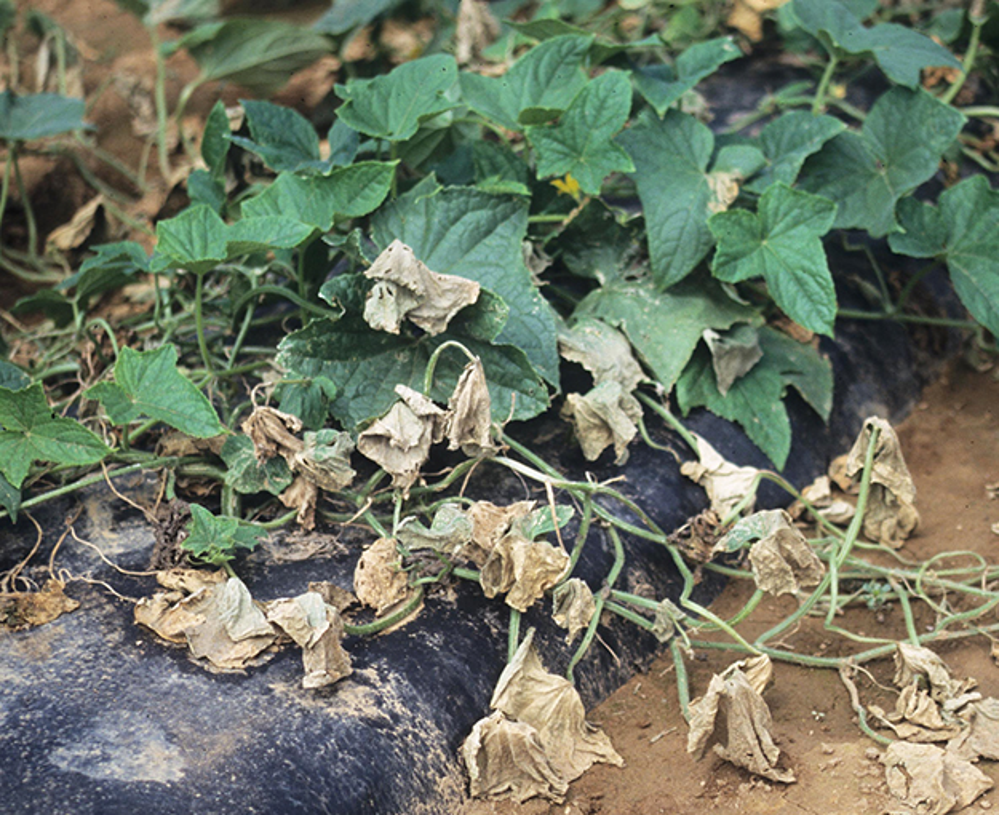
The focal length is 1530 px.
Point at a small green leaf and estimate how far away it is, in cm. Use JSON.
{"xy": [665, 320], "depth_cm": 105.5}
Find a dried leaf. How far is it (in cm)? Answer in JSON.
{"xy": [552, 713], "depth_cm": 83.2}
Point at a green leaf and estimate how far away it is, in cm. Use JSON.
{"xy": [403, 366], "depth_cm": 95.9}
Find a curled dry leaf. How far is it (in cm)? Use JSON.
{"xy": [886, 486], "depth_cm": 96.3}
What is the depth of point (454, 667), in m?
0.842
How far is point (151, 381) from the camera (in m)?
0.878
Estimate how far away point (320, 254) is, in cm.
102.2
